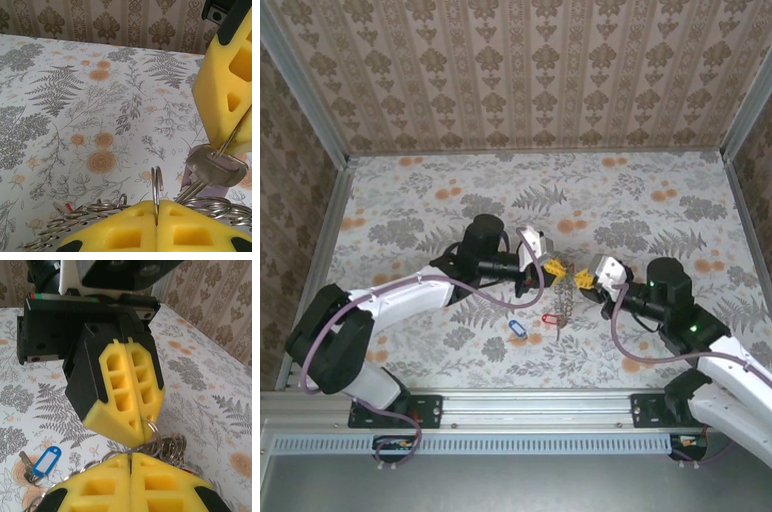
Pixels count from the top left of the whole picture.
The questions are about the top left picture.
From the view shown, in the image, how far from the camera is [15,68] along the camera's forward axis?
19.75 inches

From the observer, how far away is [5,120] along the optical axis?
1.298 ft

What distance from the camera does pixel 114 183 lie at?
1.023 feet

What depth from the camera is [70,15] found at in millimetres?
608

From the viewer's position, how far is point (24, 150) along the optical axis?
0.351 metres

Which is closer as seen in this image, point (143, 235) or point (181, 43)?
point (143, 235)

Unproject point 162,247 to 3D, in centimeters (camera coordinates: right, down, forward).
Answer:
(0.9, 3.1, 6.0)

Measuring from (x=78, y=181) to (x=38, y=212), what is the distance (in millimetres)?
56

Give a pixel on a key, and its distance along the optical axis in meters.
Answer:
(214,167), 0.099 meters

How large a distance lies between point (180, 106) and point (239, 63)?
341 millimetres

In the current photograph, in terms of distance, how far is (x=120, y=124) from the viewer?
390 mm

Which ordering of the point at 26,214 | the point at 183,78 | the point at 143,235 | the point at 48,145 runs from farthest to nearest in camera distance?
the point at 183,78 → the point at 48,145 → the point at 26,214 → the point at 143,235

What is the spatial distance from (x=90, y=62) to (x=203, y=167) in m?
0.463

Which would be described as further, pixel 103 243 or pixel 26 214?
pixel 26 214

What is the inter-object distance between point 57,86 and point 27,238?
27.8 cm

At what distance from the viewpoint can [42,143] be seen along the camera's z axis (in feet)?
1.187

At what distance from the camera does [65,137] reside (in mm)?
370

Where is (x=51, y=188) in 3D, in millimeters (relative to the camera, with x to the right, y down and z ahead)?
(-92, 78, 308)
